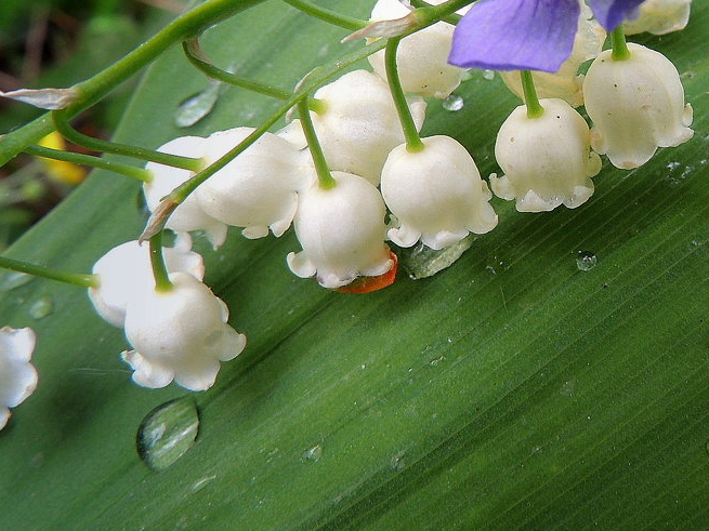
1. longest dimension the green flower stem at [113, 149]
Probably 1.1 centimetres.
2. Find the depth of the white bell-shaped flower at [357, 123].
Its depth is about 7.9 centimetres.
